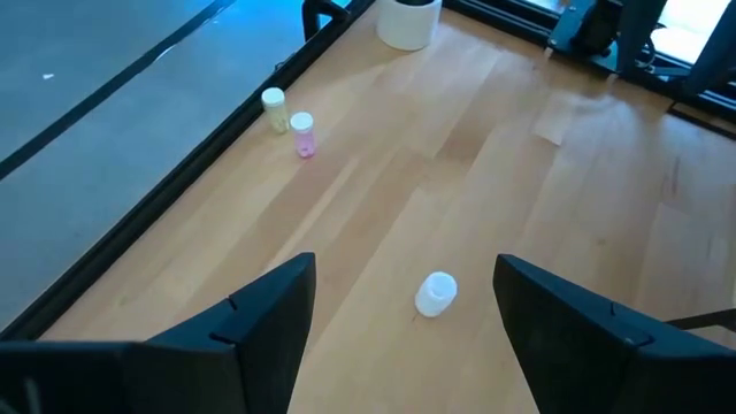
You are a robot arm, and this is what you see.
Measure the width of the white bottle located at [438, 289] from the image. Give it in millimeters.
Approximately 34 millimeters.

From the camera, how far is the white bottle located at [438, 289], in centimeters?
Approximately 35.5 centimeters.

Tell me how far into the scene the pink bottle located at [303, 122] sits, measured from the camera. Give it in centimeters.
Approximately 44.3 centimeters.

